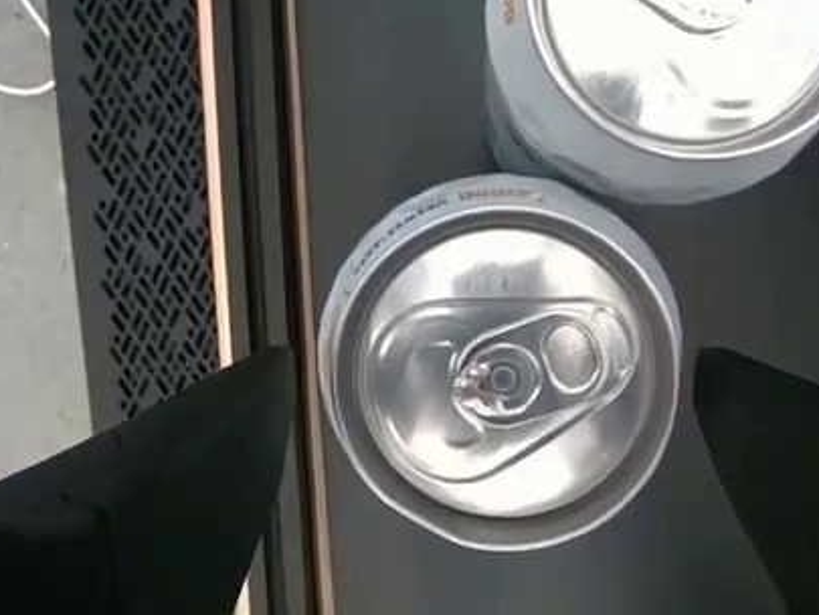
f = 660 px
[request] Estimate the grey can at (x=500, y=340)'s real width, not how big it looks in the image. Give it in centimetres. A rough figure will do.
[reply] 5 cm.
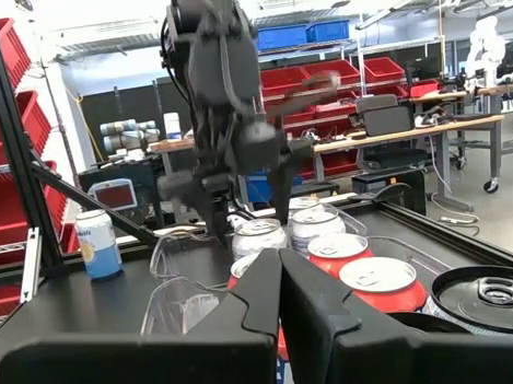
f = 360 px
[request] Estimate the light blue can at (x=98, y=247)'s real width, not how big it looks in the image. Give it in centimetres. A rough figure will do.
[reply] 6 cm.
